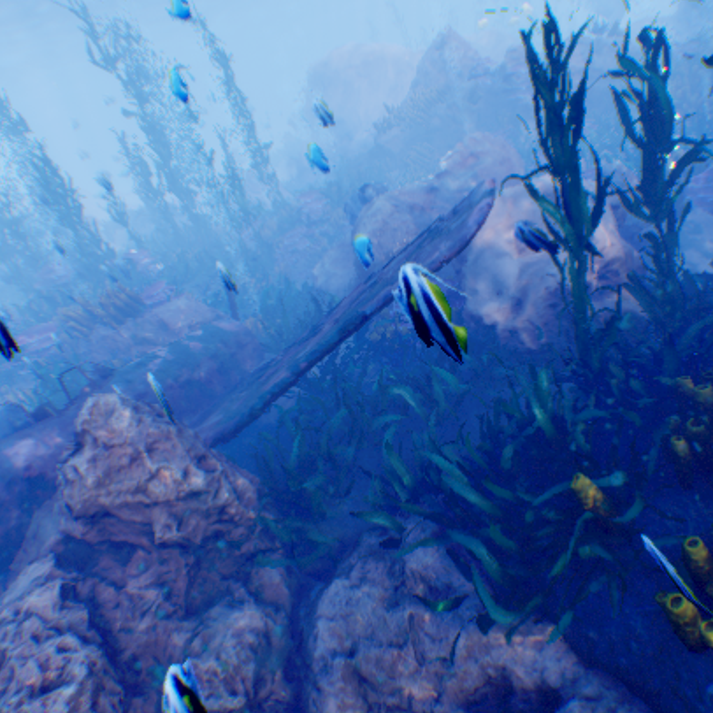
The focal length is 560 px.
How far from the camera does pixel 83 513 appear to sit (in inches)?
229

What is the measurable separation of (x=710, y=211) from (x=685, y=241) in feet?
3.30

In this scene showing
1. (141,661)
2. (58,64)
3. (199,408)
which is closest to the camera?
(141,661)

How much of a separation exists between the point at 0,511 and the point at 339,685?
4.43 meters

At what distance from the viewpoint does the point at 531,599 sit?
440 cm

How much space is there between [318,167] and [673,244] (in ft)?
16.0

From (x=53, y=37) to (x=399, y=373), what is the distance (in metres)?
47.5

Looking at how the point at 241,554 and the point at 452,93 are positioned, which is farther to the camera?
the point at 452,93

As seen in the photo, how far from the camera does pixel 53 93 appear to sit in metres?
73.2

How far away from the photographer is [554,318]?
25.5ft

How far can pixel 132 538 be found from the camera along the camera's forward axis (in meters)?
6.21

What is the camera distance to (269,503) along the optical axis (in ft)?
22.5

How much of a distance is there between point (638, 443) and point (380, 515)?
106 inches

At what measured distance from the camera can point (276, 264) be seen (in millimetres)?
18161

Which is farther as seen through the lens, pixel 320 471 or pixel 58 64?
pixel 58 64

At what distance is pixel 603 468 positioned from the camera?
15.8 ft

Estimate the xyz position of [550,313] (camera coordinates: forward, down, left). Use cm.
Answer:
(775, -61, -277)

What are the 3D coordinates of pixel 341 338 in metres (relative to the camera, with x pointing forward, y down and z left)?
(6.84, -0.22, 0.15)

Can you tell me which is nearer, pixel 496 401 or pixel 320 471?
pixel 496 401

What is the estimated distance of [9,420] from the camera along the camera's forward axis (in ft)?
24.5

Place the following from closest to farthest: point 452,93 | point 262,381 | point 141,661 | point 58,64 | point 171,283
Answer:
point 141,661 < point 262,381 < point 171,283 < point 452,93 < point 58,64

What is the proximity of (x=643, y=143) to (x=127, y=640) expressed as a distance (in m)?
7.10

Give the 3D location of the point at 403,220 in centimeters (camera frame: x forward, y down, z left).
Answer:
(1116, -271, -97)
